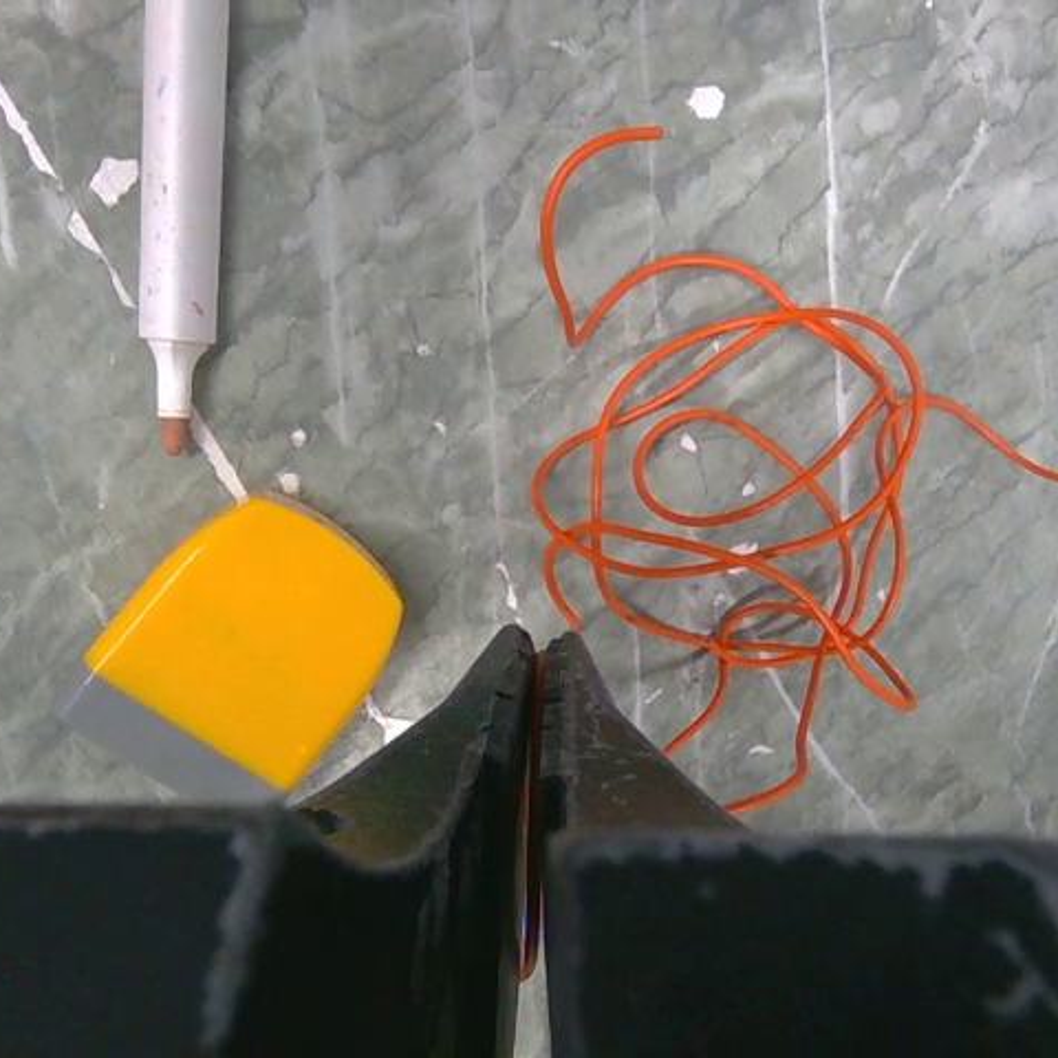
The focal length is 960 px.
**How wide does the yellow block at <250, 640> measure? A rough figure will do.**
About 4cm.

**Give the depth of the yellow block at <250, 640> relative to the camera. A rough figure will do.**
About 16cm.

